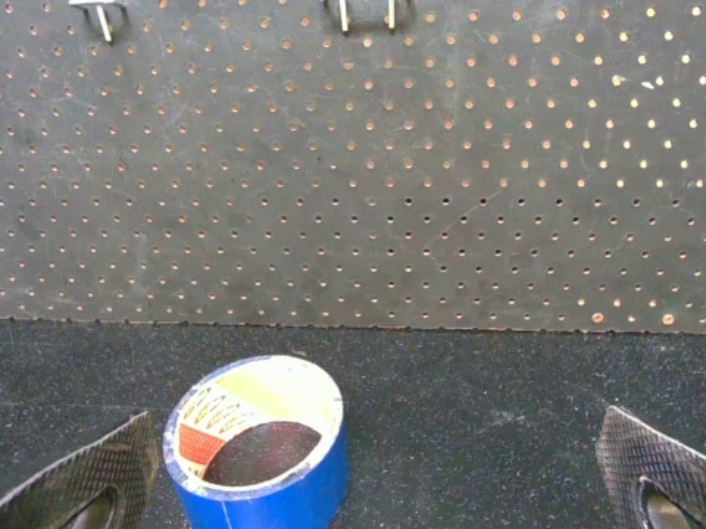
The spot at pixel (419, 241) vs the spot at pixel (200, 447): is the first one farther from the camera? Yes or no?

Yes

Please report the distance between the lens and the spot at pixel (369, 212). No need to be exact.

0.34 m

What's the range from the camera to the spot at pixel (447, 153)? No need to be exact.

0.31 m

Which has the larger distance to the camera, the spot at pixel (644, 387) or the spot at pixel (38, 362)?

The spot at pixel (38, 362)

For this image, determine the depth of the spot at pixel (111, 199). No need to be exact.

0.37 m

